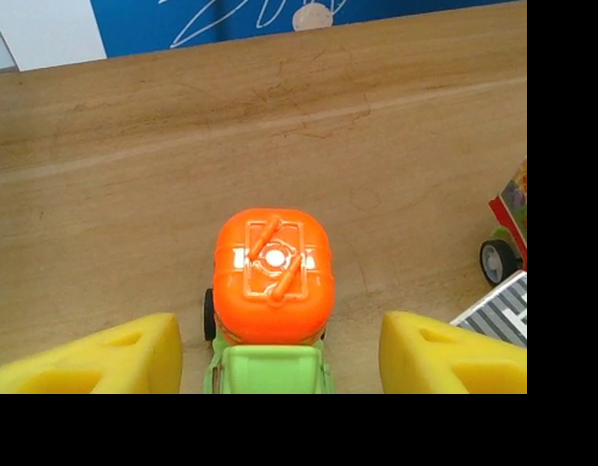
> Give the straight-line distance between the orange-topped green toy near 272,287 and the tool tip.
Something like 1.0 cm.
